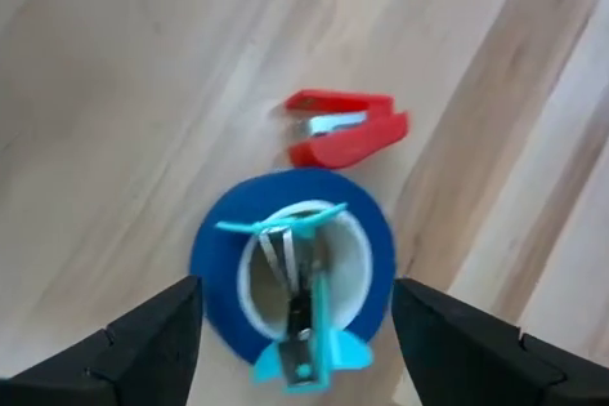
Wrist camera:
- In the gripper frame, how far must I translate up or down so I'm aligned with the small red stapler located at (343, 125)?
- Up: 41 mm
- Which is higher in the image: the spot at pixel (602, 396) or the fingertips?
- The fingertips
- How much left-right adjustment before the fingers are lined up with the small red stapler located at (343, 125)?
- Right: 18 mm
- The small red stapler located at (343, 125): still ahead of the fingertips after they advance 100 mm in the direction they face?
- No
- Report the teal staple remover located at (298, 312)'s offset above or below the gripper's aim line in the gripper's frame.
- Down: 8 mm
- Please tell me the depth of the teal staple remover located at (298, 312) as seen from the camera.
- 121 mm
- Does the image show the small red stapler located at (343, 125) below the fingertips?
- No
